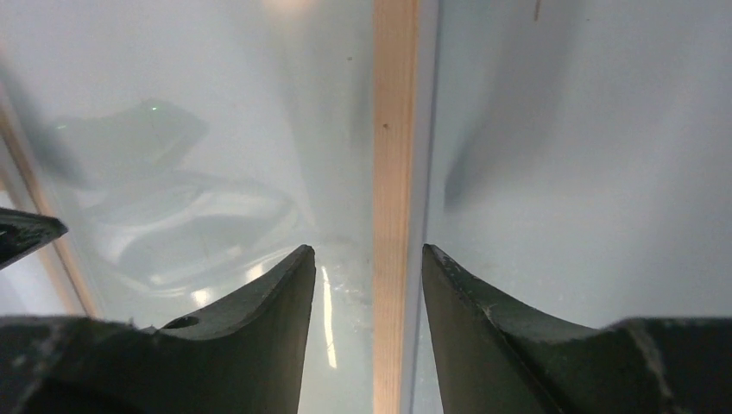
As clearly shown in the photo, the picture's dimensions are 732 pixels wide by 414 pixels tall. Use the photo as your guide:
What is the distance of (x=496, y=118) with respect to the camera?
0.427 feet

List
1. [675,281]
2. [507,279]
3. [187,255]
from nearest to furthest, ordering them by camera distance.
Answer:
[675,281] → [507,279] → [187,255]

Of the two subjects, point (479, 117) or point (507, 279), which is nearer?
point (479, 117)

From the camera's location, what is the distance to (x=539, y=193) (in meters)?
0.14

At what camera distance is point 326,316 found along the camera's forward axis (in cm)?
21.4

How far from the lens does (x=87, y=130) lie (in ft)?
0.79

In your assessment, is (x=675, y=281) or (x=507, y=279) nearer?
(x=675, y=281)

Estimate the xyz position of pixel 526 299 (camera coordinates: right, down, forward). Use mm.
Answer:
(66, 38, 155)

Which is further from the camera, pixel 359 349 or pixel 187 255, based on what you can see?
pixel 187 255

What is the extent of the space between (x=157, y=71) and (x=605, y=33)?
0.652 ft

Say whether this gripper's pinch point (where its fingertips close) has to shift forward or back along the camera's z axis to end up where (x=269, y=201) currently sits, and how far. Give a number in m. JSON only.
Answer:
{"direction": "forward", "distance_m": 0.046}

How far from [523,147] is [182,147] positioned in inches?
6.99

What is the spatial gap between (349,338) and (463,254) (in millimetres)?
94

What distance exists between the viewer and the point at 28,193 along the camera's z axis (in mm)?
301

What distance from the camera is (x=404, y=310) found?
18.2 cm

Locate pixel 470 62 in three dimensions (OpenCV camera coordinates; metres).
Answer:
(0.034, -0.050, 0.126)

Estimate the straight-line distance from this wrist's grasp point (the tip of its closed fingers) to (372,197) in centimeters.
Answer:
2.7

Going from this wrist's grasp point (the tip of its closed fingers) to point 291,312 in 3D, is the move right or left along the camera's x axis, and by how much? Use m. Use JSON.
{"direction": "left", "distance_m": 0.021}

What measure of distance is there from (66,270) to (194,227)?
8.60 inches

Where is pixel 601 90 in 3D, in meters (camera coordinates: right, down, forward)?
(0.072, -0.037, 0.114)

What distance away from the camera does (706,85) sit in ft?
0.34

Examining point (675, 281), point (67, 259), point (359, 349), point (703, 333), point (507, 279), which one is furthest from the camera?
point (67, 259)

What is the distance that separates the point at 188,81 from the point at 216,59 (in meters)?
0.02

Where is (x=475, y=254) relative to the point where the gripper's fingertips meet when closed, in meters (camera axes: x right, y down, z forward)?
(0.045, 0.002, 0.007)

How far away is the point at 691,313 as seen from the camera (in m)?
0.13

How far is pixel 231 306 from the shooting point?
8.4cm

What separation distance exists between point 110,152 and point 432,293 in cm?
23.3
